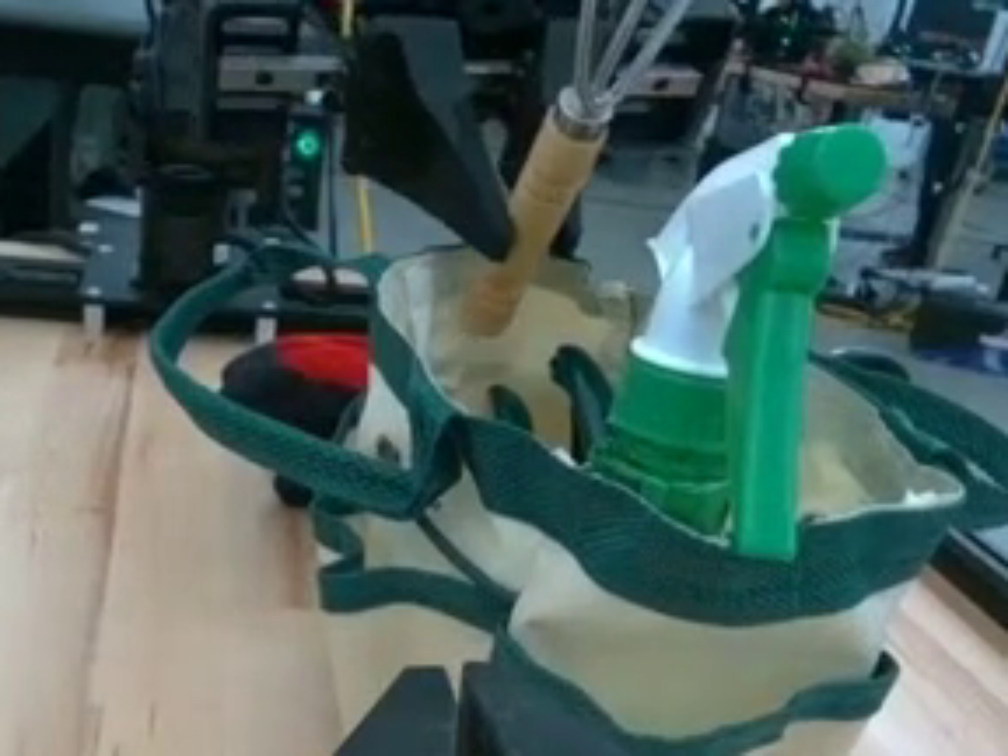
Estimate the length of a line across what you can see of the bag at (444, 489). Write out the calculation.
Actual span: about 17.2 cm
Endpoints: (173, 394), (883, 643)
Span in pixels = sqrt((883 - 173)^2 + (643 - 394)^2) = 752 px
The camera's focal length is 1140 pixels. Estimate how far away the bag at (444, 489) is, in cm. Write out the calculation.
Depth = focal length * actual span / span in pixels = 1140 * 17.2 / 752 = 26.1 cm
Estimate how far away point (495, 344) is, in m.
0.382
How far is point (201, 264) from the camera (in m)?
0.706
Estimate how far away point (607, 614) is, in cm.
21.8
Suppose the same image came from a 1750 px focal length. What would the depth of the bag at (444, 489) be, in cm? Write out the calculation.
Depth = focal length * actual span / span in pixels = 1750 * 17.2 / 752 = 40.0 cm
